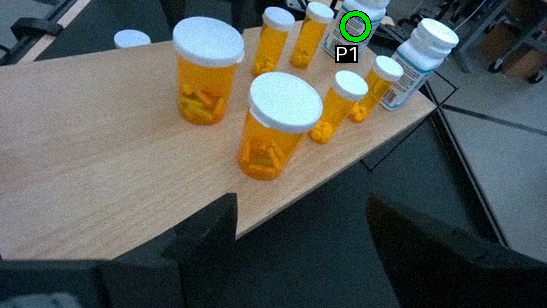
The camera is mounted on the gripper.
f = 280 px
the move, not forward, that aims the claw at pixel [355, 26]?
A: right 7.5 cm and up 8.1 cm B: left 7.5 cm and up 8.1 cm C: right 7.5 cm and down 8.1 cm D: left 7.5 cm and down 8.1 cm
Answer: A
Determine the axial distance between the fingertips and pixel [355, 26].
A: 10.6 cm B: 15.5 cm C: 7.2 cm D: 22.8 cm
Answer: D
